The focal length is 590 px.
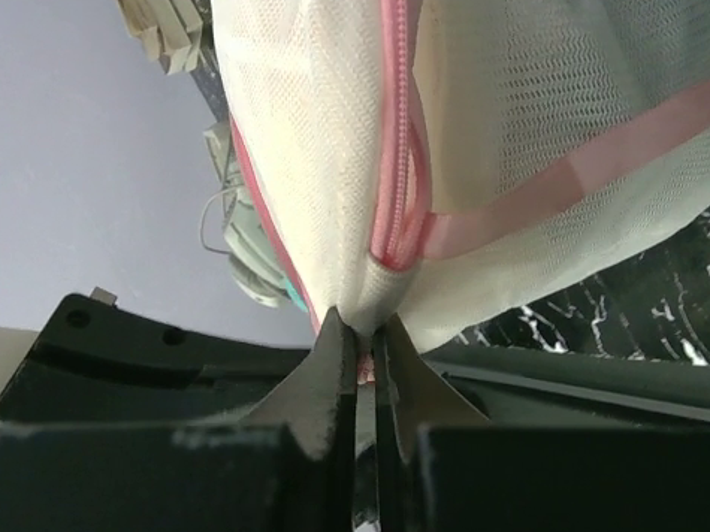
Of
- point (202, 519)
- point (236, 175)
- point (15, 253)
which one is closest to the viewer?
point (202, 519)

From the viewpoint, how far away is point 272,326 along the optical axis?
857mm

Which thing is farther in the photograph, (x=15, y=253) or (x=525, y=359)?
(x=15, y=253)

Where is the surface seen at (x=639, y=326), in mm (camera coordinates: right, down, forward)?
(137, 29, 278)

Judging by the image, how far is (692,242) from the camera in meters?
0.224

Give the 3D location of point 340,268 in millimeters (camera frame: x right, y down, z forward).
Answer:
(-3, 0, 123)

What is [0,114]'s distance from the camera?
0.767 meters

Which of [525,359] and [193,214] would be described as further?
[193,214]

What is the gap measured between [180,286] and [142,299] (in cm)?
5.2

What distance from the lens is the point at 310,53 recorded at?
0.108 metres

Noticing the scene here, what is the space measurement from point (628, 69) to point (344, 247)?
0.077 meters

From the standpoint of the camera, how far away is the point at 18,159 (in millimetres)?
772

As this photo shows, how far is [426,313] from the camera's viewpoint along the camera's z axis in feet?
0.477

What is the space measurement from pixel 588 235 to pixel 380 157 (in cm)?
7.1

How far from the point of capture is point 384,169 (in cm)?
10.9

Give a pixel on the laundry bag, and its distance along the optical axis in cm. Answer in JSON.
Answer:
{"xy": [549, 76], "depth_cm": 12.4}

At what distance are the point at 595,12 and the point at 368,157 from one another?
64 millimetres

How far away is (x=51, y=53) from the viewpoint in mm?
787
